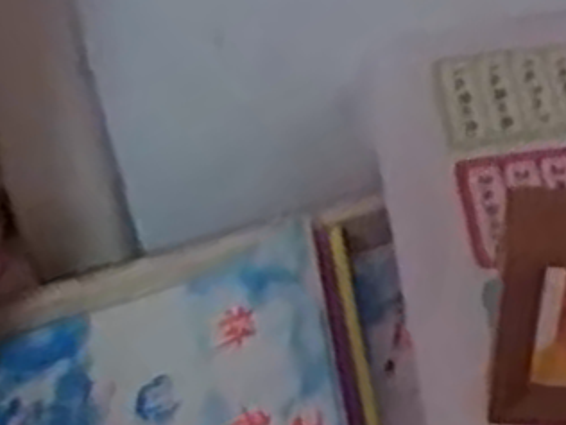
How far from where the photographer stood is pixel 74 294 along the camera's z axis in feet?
2.35

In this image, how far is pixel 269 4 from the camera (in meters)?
0.67

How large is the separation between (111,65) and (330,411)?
0.21 metres

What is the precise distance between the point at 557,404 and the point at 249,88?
26.4 cm

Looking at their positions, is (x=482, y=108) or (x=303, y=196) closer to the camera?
(x=482, y=108)

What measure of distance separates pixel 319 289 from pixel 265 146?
11.8cm

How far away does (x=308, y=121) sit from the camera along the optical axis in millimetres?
726

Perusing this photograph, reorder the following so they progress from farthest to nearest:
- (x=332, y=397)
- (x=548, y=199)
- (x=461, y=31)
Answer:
1. (x=461, y=31)
2. (x=332, y=397)
3. (x=548, y=199)

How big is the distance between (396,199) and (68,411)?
0.635 ft

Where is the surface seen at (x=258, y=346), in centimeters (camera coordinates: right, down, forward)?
(-1.2, 6.5, 65.3)

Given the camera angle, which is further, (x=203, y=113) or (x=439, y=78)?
(x=203, y=113)

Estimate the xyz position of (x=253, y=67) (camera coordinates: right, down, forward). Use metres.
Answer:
(-0.015, -0.076, 0.698)

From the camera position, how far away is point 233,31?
0.68m

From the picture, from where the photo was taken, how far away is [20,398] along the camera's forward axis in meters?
0.68

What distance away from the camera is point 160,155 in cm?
73.1

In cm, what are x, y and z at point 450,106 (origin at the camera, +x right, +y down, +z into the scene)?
(7.9, -5.0, 62.2)

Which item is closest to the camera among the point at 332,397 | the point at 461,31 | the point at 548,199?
the point at 548,199

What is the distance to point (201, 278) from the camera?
2.259 ft

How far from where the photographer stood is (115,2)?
66.0 cm

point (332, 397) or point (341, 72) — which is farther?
point (341, 72)

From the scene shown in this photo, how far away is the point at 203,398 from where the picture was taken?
2.146ft

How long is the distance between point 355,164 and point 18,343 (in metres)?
0.20

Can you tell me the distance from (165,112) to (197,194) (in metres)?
0.06
